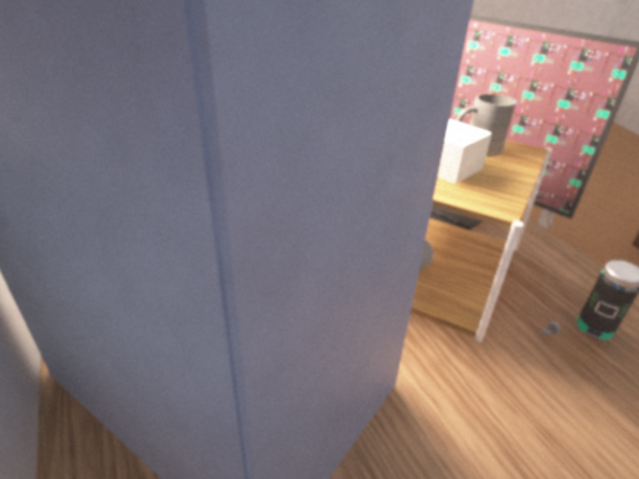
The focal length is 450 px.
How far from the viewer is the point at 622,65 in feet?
2.625

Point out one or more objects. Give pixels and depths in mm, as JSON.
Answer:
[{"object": "mug", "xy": [492, 119], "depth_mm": 796}, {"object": "jar", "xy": [610, 300], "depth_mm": 743}]

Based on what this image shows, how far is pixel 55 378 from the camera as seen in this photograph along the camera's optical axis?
0.687 meters

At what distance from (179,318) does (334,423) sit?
27.7 centimetres

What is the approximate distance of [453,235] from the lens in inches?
40.41

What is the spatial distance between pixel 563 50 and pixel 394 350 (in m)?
0.670

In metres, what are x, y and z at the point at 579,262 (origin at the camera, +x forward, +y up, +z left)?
(0.982, -0.050, -0.570)

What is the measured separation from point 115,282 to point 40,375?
47.0 cm

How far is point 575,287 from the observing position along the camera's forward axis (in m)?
0.912

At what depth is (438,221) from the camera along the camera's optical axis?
1.076 m

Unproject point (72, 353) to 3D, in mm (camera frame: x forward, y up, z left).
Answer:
(548, -139, 301)

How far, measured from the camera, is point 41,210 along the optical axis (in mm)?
382

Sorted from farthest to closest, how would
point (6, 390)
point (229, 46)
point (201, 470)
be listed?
point (6, 390)
point (201, 470)
point (229, 46)

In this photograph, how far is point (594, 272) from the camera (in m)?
0.954

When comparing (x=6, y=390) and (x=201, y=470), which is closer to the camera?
(x=201, y=470)

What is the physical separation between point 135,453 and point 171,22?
0.581 meters

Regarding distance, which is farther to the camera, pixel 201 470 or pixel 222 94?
pixel 201 470

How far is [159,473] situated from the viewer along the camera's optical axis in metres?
0.568
